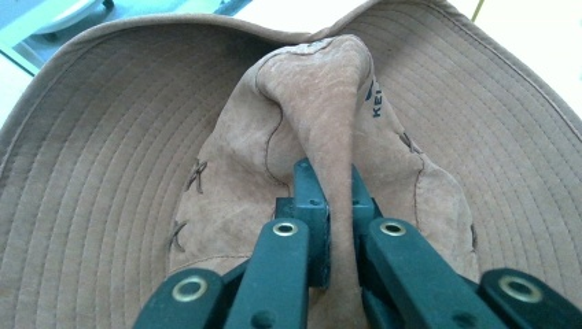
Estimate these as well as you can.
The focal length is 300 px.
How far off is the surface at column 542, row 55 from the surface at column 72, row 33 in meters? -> 1.967
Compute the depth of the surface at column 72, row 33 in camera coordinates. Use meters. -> 1.556
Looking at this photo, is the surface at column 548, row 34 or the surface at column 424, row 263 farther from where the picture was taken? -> surface at column 548, row 34
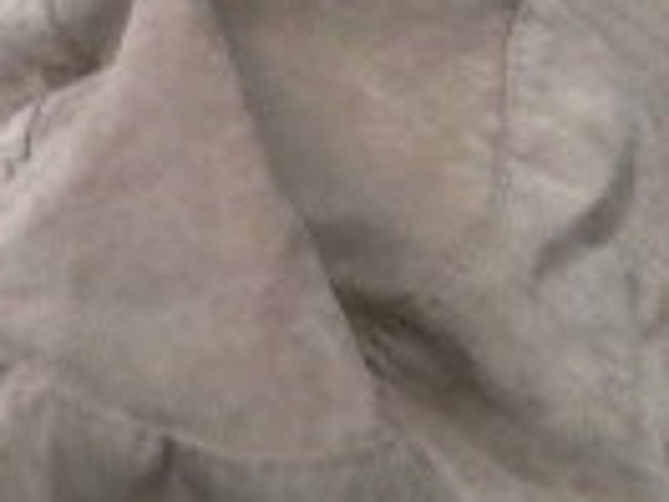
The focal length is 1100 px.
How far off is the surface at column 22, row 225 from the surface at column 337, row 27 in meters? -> 0.073
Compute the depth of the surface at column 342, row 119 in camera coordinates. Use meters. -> 0.179
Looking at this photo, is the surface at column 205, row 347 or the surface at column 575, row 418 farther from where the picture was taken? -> surface at column 575, row 418
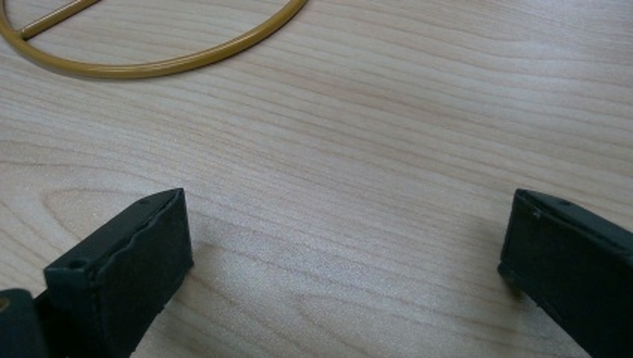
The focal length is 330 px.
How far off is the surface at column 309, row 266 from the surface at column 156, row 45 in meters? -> 0.140
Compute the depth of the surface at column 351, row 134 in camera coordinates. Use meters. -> 0.141
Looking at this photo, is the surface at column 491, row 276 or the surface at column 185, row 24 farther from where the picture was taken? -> surface at column 185, row 24
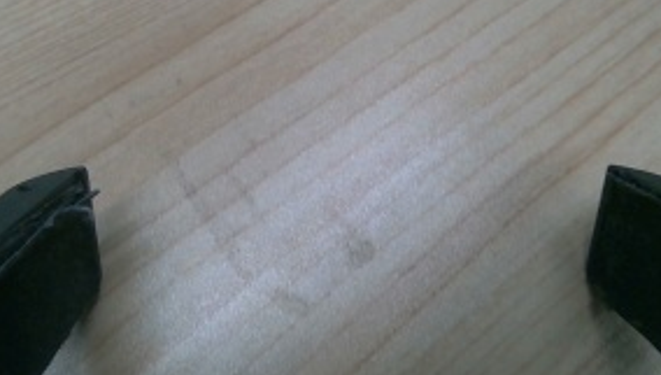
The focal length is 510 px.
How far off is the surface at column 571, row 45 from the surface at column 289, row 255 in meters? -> 0.082
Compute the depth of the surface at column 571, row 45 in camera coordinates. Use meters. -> 0.122
